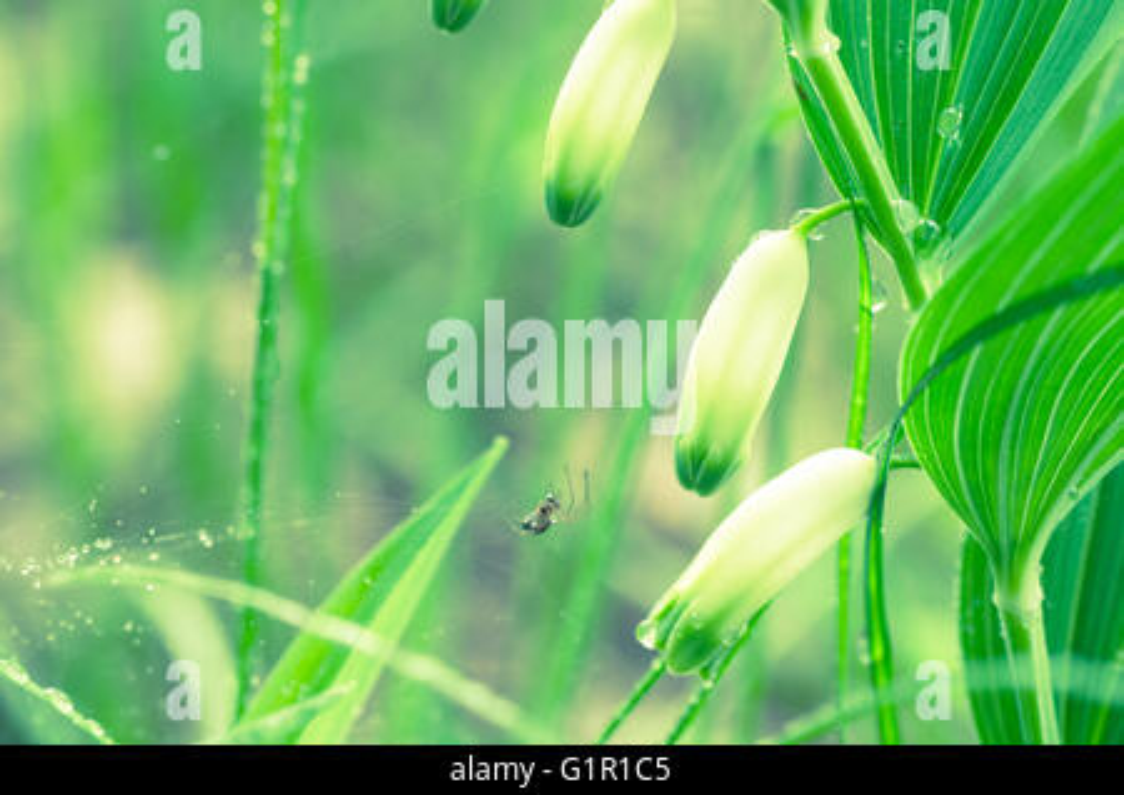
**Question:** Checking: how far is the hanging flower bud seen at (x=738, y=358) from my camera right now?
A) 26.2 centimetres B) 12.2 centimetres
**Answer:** B

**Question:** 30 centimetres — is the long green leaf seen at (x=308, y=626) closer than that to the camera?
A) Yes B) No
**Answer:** A

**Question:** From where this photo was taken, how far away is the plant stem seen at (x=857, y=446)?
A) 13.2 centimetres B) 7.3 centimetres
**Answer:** A

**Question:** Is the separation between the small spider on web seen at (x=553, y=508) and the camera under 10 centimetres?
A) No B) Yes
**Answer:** A

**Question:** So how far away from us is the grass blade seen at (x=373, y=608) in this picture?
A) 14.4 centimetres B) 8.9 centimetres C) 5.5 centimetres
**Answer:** A

